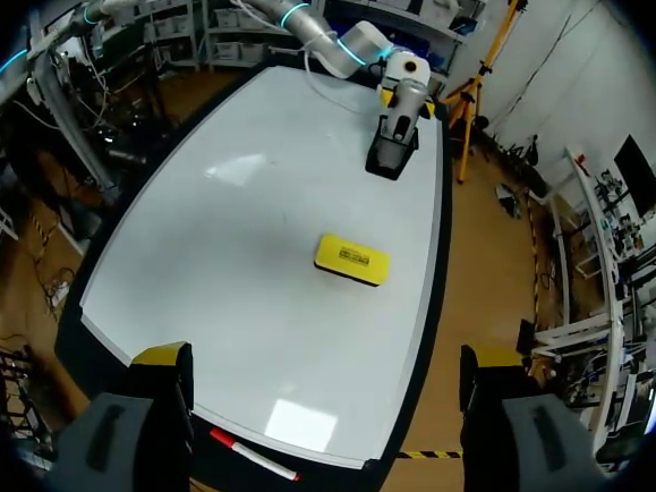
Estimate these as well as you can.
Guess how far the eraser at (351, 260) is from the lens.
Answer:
350 mm
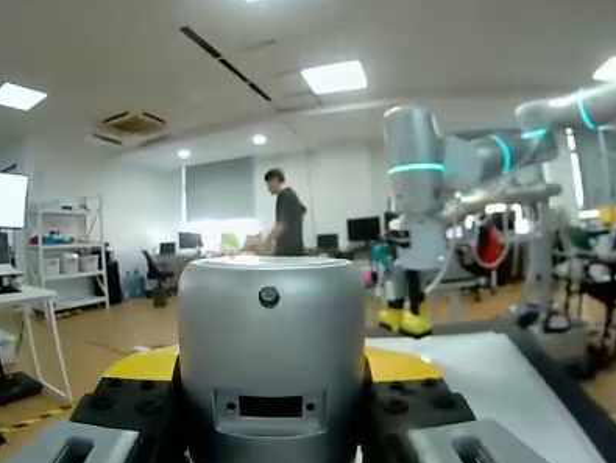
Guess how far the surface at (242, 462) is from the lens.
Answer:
69 mm
